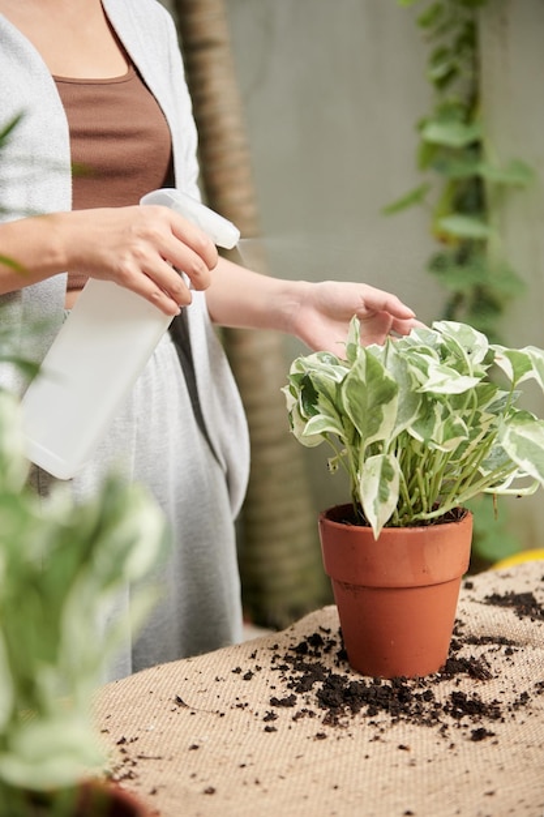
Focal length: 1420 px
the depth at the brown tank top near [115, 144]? 4.7 feet
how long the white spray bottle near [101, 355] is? 0.9 feet
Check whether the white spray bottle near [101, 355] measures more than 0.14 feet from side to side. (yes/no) yes
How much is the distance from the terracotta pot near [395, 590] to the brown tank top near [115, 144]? 1.8 feet
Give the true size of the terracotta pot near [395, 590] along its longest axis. 0.5 feet
